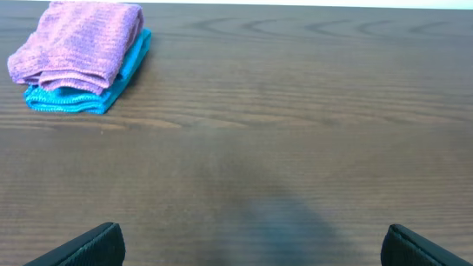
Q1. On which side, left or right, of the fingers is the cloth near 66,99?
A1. Left.

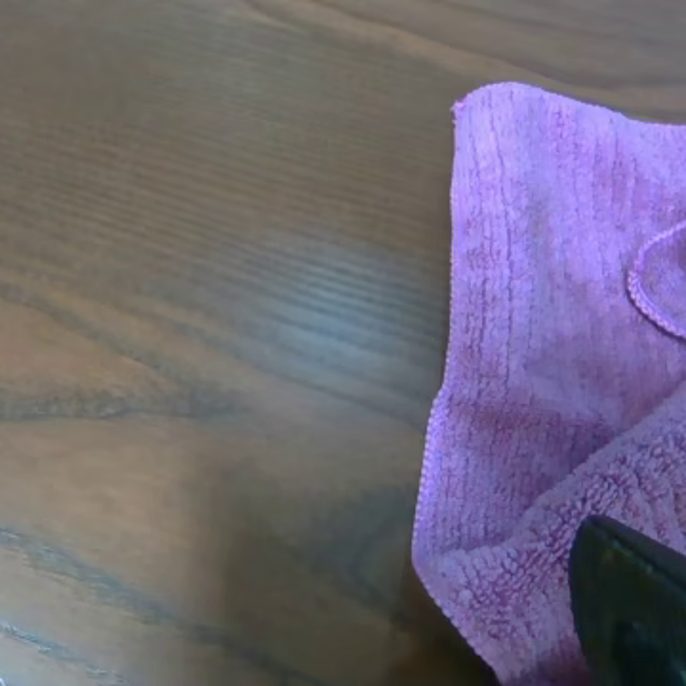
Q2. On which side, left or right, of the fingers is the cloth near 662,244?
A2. Right.

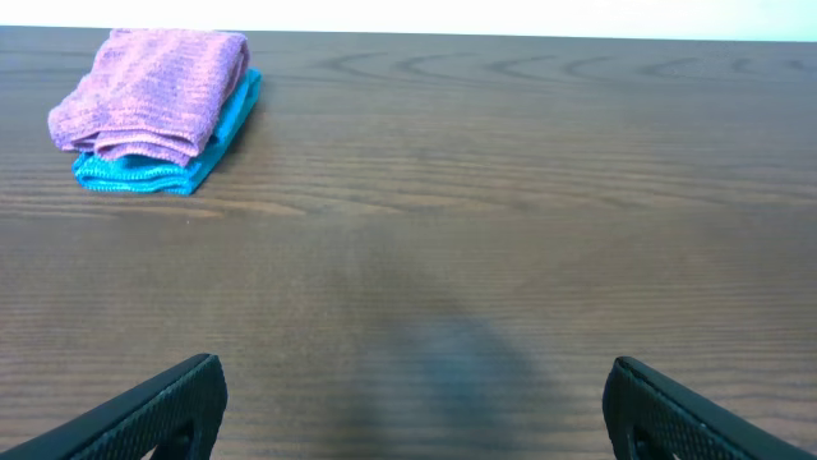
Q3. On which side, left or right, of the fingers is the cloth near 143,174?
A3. Left.

